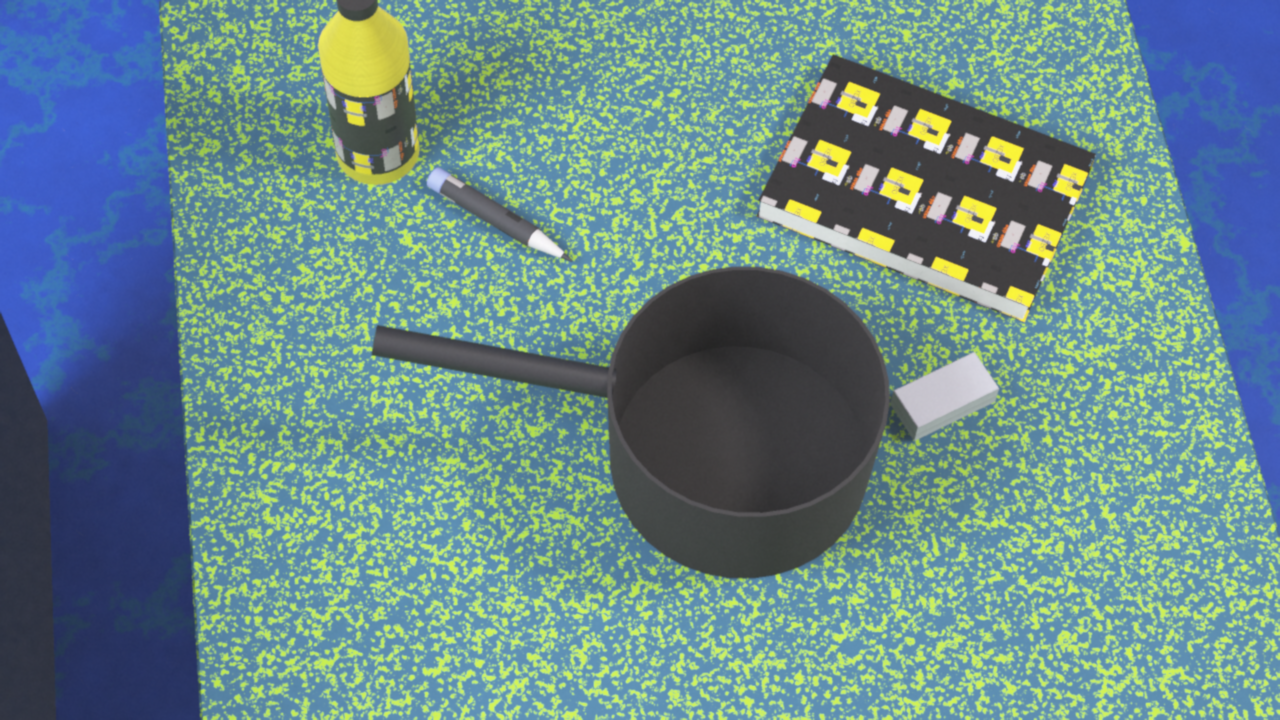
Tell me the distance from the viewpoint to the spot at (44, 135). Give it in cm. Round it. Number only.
282

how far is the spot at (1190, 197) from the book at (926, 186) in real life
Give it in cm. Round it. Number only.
98

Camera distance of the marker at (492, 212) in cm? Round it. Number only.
191

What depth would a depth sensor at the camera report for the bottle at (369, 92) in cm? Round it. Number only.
183

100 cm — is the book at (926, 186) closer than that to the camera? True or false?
False

